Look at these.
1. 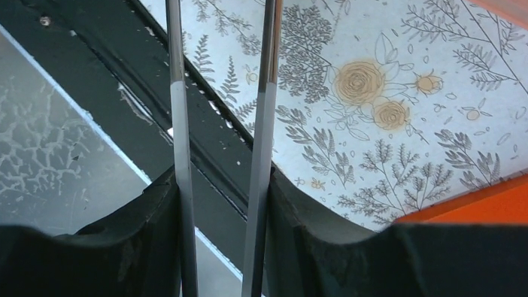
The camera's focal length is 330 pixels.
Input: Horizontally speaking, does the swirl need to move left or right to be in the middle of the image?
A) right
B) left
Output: B)
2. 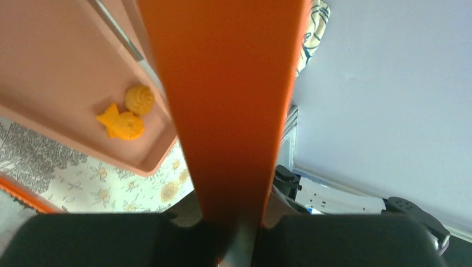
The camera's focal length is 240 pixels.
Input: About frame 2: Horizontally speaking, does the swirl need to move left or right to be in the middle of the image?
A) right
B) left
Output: A)
